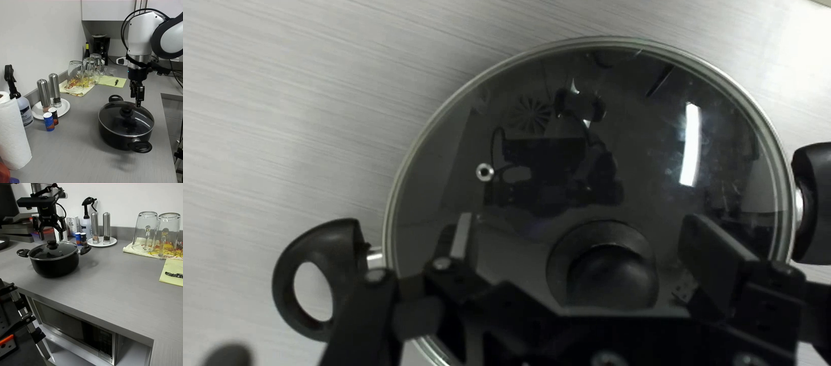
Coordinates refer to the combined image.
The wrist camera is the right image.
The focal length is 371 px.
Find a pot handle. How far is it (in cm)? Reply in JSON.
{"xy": [335, 274], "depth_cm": 22.4}
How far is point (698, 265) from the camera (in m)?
0.147
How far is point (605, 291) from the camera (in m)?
0.173
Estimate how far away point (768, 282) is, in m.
0.109
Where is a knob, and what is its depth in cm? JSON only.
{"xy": [613, 279], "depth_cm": 17.2}
